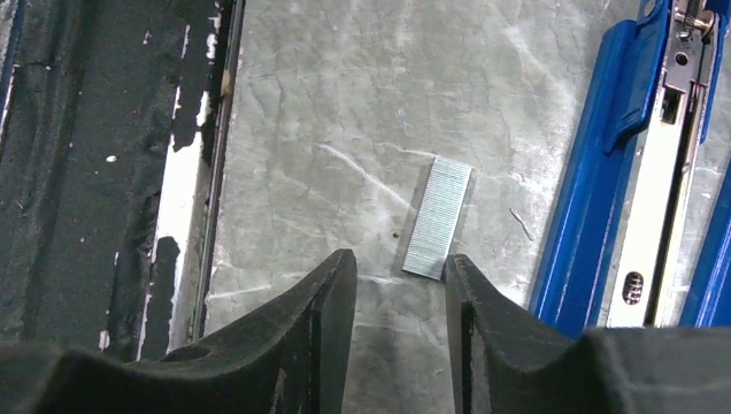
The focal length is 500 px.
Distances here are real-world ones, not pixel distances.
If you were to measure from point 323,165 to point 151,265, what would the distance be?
0.195ft

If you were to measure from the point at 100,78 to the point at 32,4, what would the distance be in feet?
0.106

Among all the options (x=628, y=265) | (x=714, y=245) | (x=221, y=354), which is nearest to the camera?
(x=221, y=354)

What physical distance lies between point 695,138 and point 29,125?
0.200 m

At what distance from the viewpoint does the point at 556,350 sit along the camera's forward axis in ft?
0.233

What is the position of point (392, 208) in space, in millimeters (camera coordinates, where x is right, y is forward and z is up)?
(9, 159, -1)

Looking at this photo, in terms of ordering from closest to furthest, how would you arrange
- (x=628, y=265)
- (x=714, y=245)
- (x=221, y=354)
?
(x=221, y=354)
(x=628, y=265)
(x=714, y=245)

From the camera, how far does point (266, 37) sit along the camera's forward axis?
170mm

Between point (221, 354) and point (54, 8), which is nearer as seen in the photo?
point (221, 354)

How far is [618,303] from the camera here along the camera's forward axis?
4.94 inches

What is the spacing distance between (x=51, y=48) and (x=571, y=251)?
17.5 centimetres

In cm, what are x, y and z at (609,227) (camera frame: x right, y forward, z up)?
(7.1, 13.8, -0.6)

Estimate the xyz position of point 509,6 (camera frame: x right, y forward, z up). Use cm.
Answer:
(5.1, 17.1, 7.1)

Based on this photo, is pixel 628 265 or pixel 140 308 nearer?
pixel 628 265

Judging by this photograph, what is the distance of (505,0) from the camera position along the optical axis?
17.1 centimetres

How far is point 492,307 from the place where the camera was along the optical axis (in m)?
0.095

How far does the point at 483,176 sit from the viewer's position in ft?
0.525

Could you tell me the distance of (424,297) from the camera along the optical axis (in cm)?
15.3

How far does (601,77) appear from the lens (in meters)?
0.158

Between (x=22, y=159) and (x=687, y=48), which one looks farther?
(x=22, y=159)

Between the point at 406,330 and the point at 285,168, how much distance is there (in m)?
0.063

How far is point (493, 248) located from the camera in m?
0.156

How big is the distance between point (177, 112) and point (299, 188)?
0.046 metres
